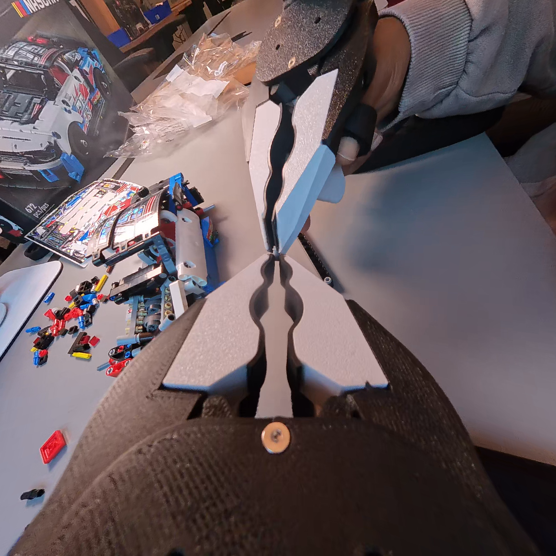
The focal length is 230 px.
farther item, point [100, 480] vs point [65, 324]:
point [65, 324]
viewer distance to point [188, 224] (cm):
23.5
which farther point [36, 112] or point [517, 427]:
point [36, 112]
